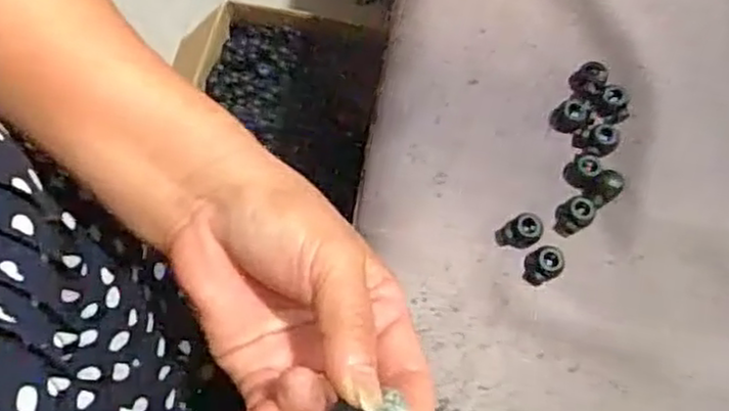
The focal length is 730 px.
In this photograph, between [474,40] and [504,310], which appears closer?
[504,310]

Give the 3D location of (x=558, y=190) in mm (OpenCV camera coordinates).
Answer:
(98, -8, 372)

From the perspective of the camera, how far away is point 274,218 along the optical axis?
0.894ft

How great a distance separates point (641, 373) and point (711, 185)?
104 mm

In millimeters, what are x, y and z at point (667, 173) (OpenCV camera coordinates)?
(154, -16, 373)

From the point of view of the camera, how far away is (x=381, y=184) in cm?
36.9

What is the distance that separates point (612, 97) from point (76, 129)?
264 millimetres

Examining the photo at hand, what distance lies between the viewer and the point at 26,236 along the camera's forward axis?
0.224 meters

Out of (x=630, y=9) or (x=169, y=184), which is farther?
(x=630, y=9)

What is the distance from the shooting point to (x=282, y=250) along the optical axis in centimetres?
27.0

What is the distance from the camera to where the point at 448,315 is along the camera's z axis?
1.144 ft

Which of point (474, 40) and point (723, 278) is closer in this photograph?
point (723, 278)

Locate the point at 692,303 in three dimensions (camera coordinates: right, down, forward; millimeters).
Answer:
(156, 46, 349)

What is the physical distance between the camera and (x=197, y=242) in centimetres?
28.4

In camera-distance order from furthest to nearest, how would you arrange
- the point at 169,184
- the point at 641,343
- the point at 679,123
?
the point at 679,123
the point at 641,343
the point at 169,184

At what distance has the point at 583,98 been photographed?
0.386m

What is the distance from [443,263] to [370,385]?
4.50 inches

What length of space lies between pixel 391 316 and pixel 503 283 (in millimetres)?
80

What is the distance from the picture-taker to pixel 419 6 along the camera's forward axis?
1.345ft

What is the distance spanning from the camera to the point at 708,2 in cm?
41.7

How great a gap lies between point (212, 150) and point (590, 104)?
0.203 m

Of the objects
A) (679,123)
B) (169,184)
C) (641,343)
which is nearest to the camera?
(169,184)

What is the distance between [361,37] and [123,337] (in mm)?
573
